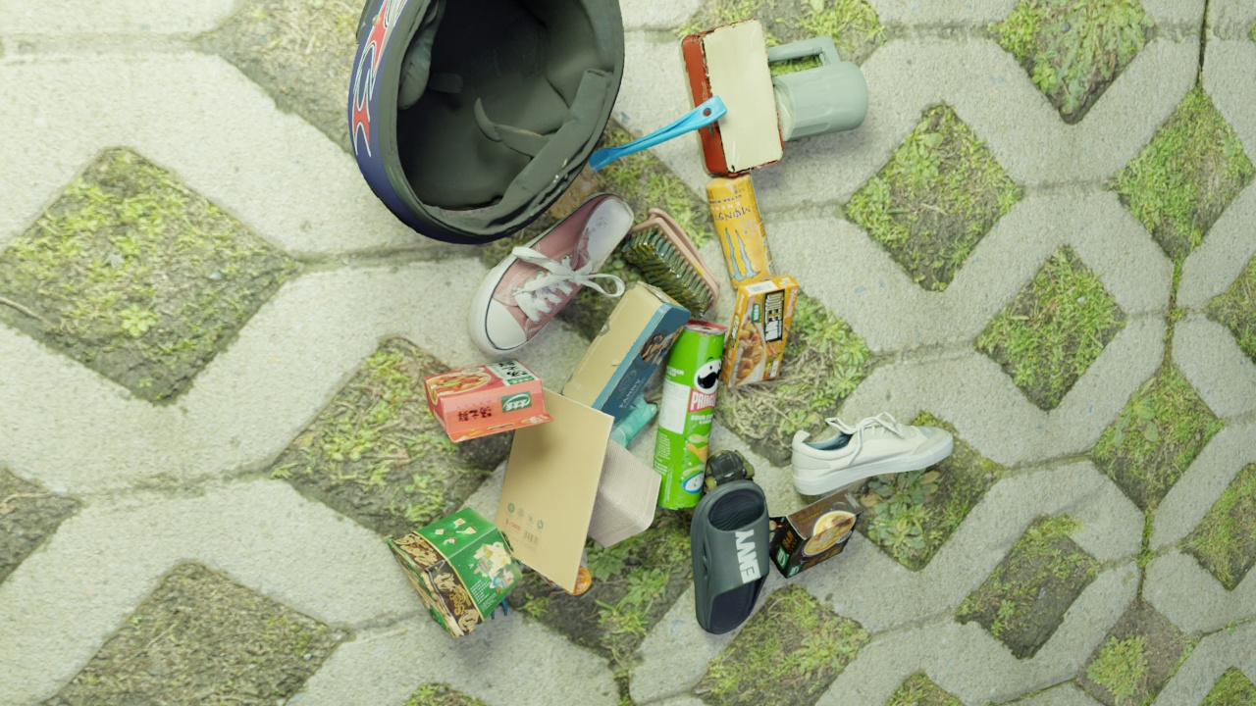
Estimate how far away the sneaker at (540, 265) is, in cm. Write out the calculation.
Opposite edges: (468, 330), (633, 222)
Real size across the view ≈ 22.3 cm
Apparent size = sqrt((633 - 468)^2 + (330 - 222)^2) = 197 px
Focal length ≈ 900 px
Distance = focal length * real size / apparent size = 900 * 22.3 / 197 = 101.9 cm
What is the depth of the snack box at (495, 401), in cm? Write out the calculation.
Opposite edges: (430, 409), (542, 383)
Real size across the view ≈ 12.8 cm
Apparent size = sqrt((542 - 430)^2 + (409 - 383)^2) = 115 px
Distance = focal length * real size / apparent size = 900 * 12.8 / 115 = 100.2 cm
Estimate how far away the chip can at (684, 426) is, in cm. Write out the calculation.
Opposite edges: (699, 320), (672, 509)
Real size across the view ≈ 24.0 cm
Apparent size = sqrt((699 - 672)^2 + (509 - 320)^2) = 191 px
Distance = focal length * real size / apparent size = 900 * 24.0 / 191 = 113.1 cm
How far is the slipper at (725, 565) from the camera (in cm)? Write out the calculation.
Opposite edges: (728, 482), (727, 632)
Real size across the view ≈ 19.6 cm
Apparent size = sqrt((728 - 727)^2 + (632 - 482)^2) = 150 px
Distance = focal length * real size / apparent size = 900 * 19.6 / 150 = 117.6 cm
